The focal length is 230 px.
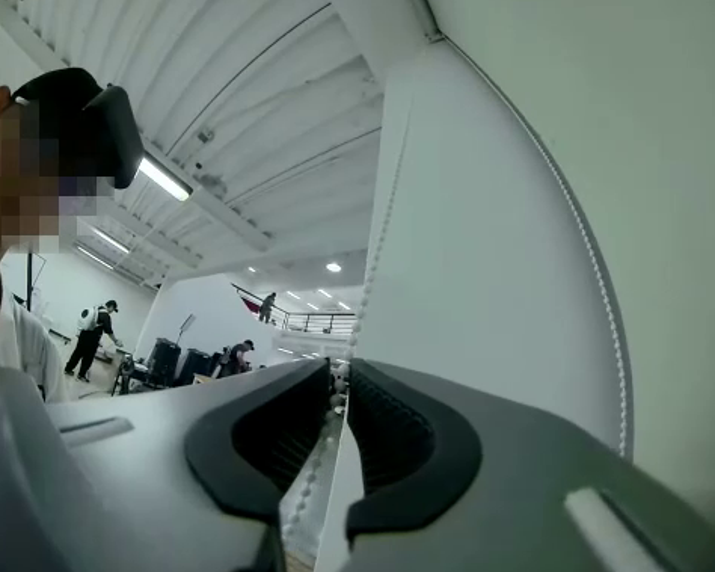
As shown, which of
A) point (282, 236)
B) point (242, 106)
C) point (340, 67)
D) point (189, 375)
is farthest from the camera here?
point (189, 375)

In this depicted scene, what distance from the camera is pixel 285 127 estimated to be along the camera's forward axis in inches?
44.77

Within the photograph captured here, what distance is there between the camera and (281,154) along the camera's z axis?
1332 mm

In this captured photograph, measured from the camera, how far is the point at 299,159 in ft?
4.458

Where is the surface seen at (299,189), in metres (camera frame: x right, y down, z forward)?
(-0.452, -0.747, 1.626)

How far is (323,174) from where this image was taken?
57.71 inches

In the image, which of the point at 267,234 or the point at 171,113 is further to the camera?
the point at 267,234

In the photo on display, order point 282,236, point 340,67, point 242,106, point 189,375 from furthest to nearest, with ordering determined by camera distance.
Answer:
point 189,375 > point 282,236 > point 242,106 > point 340,67

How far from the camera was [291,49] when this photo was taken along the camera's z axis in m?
0.710

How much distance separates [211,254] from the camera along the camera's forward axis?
285.1cm

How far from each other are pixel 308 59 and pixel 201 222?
2.158 metres

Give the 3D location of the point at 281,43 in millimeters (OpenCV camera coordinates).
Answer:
(-351, -1139, 677)

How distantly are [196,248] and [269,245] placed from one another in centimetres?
152.7

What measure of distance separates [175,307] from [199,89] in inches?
157.65

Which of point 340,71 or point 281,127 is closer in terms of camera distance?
point 340,71

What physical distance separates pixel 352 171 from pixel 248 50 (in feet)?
3.166

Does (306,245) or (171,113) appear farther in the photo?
(306,245)

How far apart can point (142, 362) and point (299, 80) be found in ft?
14.268

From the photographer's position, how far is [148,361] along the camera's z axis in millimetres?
2796

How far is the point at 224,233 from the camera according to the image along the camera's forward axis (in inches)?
92.30

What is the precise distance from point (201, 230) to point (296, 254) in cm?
137.7

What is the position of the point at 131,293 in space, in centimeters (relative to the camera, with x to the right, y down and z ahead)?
(-466.3, 33.4, 352.6)

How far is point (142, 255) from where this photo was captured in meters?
3.247
